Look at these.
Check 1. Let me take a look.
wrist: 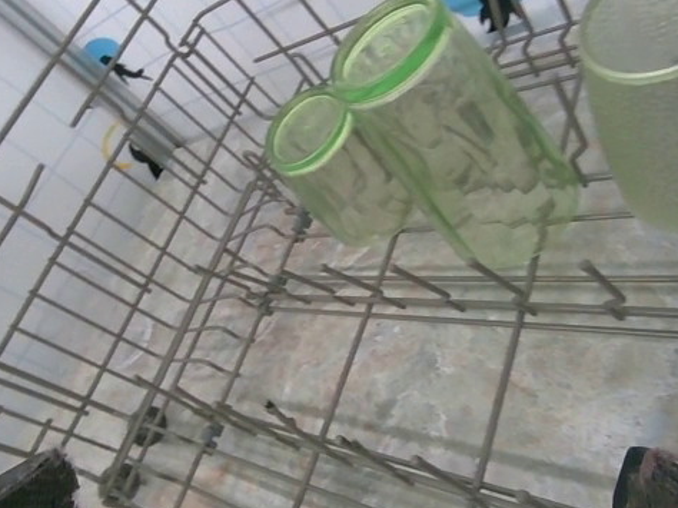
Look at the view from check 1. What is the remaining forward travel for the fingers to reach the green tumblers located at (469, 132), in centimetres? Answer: ~19.5 cm
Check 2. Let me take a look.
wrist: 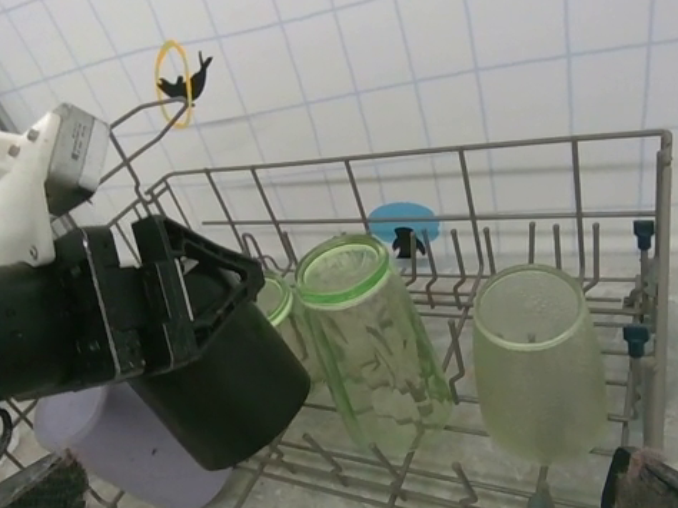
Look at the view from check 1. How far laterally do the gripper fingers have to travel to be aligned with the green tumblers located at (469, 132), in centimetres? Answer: 6.0 cm right
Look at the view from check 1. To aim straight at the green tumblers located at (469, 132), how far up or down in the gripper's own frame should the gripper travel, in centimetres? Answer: 1.9 cm up
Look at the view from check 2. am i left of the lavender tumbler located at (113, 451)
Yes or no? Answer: no
